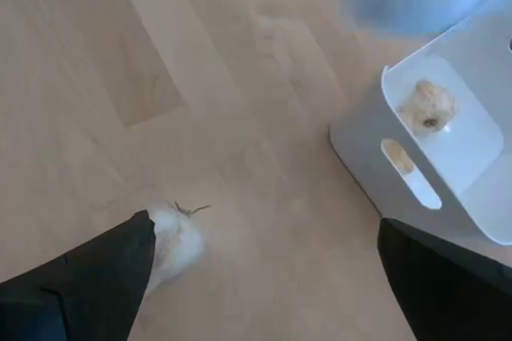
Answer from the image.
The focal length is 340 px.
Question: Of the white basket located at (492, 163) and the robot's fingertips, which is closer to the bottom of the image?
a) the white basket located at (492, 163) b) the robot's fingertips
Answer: b

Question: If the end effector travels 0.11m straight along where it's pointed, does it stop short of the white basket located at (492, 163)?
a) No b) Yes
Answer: b

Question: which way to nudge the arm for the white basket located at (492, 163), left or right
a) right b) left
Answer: a

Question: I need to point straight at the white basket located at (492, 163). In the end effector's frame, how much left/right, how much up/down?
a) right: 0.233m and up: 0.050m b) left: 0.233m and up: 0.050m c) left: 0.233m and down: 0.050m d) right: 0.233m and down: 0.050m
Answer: d

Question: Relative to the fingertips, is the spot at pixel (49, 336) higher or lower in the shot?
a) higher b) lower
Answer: b

